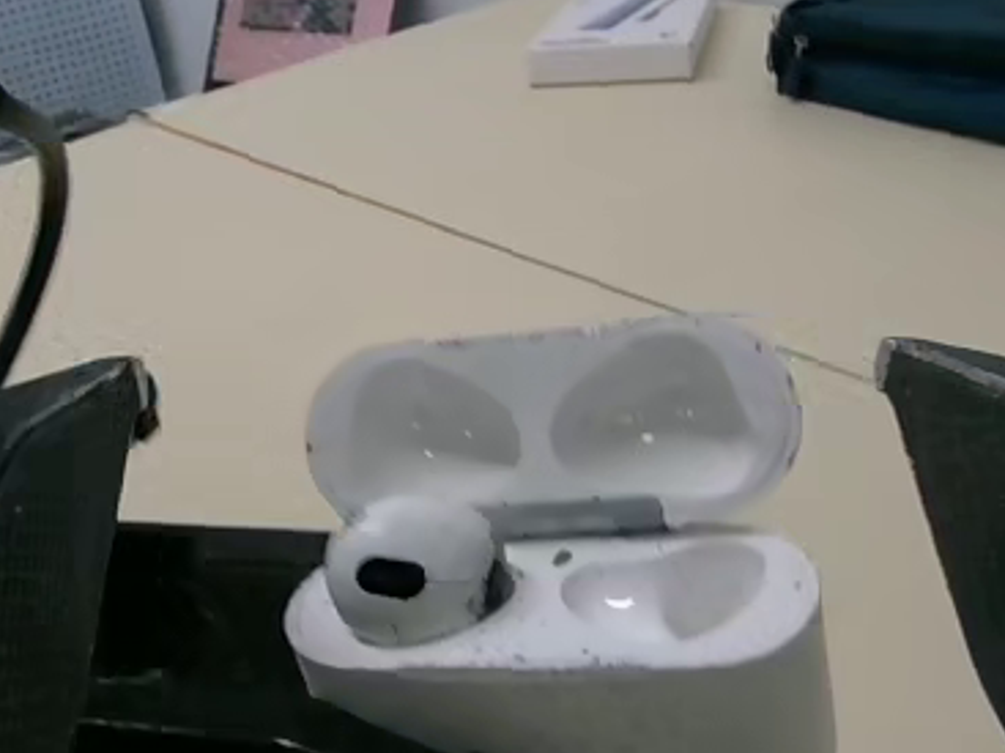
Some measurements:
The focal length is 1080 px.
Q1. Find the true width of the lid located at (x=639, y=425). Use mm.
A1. 21mm

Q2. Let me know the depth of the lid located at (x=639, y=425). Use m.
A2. 0.113m

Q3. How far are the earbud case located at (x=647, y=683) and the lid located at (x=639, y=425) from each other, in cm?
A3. 2.8cm

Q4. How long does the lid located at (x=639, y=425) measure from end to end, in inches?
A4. 2.1in

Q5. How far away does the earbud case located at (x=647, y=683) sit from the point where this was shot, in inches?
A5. 3.7in

